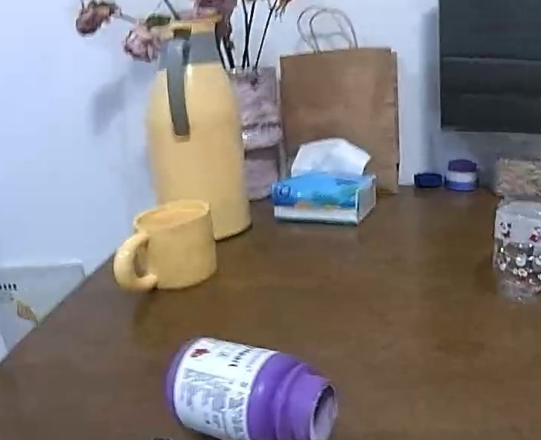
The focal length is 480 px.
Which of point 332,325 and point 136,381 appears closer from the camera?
point 136,381

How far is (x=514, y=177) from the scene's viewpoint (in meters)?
0.74

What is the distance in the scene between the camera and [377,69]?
2.598ft

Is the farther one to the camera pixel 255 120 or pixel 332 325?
pixel 255 120

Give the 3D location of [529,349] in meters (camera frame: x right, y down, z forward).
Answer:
(0.209, 0.102, 0.335)

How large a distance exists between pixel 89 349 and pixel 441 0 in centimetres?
69.2

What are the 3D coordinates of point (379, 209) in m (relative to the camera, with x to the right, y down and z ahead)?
(0.171, -0.018, 0.740)

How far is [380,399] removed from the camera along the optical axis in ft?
1.02

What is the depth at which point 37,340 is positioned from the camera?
462mm

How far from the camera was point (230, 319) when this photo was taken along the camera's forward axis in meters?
0.45

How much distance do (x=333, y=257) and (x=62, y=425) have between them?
0.36 metres

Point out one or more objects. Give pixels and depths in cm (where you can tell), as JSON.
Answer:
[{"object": "clear patterned glass", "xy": [526, 251]}, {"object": "yellow mug", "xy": [170, 245], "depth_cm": 51.8}, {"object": "brown table", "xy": [471, 370], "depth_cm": 32.3}]

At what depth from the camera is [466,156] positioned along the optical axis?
2.778 feet

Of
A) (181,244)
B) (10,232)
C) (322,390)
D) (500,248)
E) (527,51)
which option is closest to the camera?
(322,390)

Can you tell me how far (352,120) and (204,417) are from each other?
2.128 ft

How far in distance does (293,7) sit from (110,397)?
0.74 metres

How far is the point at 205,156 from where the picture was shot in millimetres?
633

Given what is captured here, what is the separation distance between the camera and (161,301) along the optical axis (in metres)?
0.51
